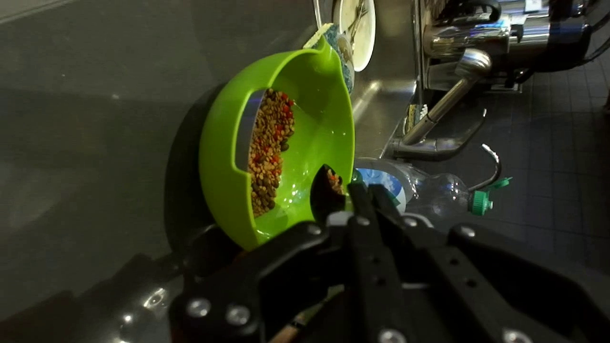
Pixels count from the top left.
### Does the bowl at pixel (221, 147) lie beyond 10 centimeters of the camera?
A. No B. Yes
B.

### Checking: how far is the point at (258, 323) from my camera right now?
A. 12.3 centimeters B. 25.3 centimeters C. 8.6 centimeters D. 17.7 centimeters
C.

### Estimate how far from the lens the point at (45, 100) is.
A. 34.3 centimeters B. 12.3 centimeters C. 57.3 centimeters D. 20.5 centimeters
D.

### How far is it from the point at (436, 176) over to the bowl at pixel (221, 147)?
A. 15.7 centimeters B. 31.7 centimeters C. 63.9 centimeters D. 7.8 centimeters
B.

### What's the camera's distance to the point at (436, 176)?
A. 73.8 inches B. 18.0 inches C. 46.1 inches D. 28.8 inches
B.

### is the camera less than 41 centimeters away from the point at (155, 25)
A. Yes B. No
A.

